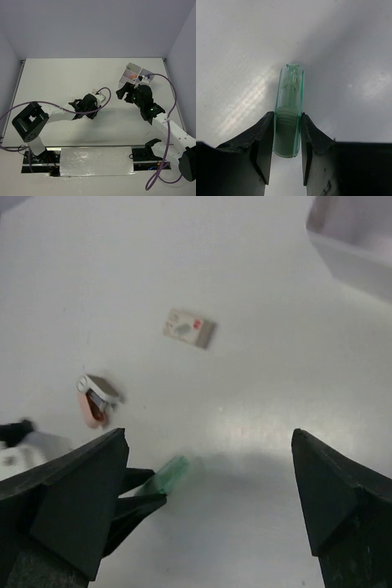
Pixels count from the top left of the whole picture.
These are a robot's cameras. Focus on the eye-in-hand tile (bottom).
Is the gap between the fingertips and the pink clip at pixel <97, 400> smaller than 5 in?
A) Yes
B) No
B)
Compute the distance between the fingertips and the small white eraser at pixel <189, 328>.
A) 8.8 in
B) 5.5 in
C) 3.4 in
A)
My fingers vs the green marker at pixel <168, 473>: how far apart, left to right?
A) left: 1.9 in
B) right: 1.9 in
A)
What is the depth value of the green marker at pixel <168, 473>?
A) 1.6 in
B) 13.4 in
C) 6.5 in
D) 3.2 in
B)
